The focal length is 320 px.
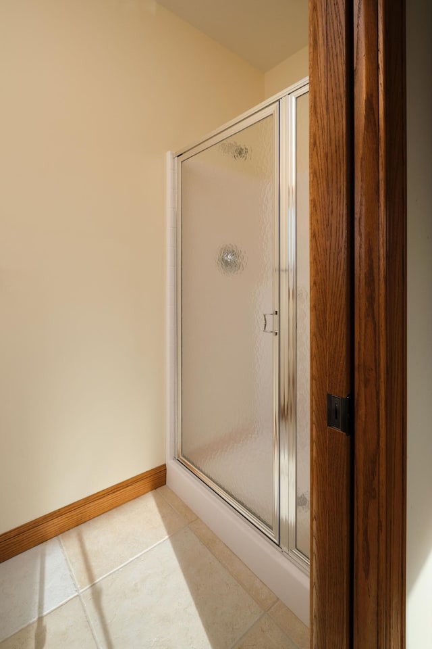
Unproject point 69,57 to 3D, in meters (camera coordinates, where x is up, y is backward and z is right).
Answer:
(1.21, -1.46, -0.67)

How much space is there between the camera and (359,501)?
0.59m

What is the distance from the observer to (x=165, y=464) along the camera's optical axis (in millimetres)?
1899

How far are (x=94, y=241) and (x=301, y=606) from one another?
1.71 meters

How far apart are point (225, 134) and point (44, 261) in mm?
1024

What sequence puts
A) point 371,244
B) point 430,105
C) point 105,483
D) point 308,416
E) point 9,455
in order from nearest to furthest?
point 371,244, point 430,105, point 308,416, point 9,455, point 105,483

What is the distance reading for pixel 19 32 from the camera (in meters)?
1.33

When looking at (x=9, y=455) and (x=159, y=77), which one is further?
(x=159, y=77)

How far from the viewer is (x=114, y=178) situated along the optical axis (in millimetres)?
1627

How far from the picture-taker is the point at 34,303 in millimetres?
1424

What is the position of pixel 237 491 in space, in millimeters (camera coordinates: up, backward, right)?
(-777, -1494, 99)

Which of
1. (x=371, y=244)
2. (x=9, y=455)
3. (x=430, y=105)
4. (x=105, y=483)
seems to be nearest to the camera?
(x=371, y=244)

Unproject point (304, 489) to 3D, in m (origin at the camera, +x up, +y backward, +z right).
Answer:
(-0.61, -1.19, 0.33)

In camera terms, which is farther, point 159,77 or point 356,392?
point 159,77

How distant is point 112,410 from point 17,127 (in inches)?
53.2

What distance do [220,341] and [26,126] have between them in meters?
1.26

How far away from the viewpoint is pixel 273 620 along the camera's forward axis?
3.69 ft

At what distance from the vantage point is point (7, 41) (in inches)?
51.4

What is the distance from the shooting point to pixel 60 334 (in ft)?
4.93

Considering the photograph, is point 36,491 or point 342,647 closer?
point 342,647

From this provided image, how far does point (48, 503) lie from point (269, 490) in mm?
1027

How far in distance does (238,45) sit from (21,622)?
3096 millimetres

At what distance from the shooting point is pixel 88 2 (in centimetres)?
151
